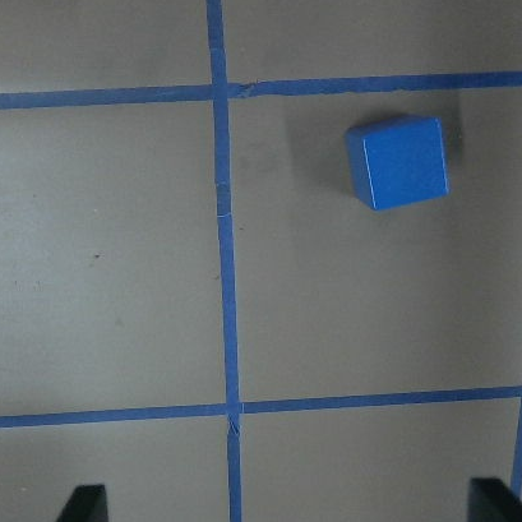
sideways move to the blue block: right: 85 mm
range to the blue block: 366 mm
Wrist image vertical direction from the gripper axis for the blue block: up
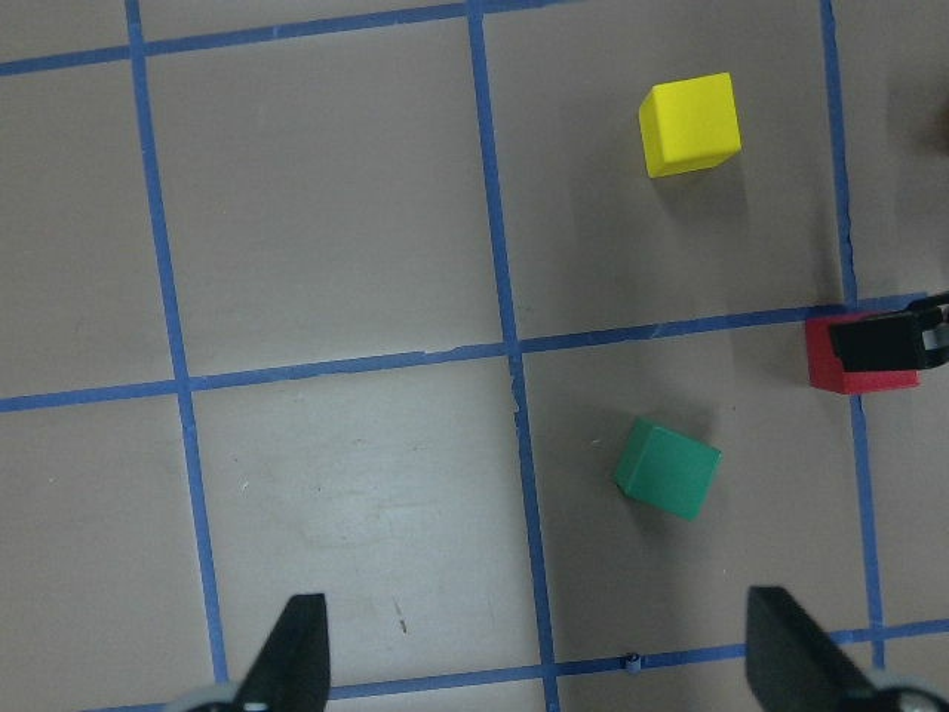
sideways move to the red block: right: 220 mm
range to the red block: 462 mm
Wrist image vertical direction from the gripper axis for the red block: up
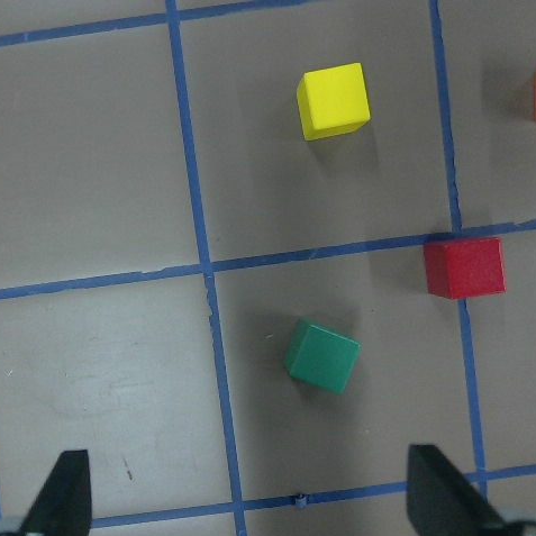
sideways move to the red block located at [464, 269]: right: 210 mm
range to the red block located at [464, 269]: 449 mm
Wrist image vertical direction from the gripper axis for the red block located at [464, 269]: up
